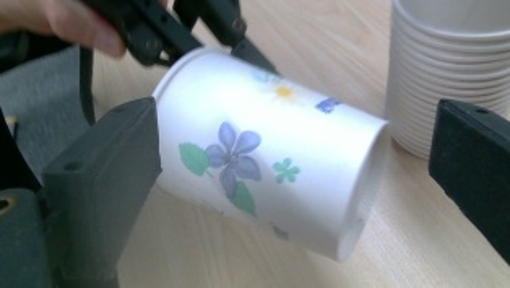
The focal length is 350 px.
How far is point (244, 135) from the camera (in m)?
0.125
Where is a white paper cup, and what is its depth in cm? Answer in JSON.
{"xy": [273, 153], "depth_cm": 12.0}
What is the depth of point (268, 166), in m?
0.120
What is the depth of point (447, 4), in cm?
15.0
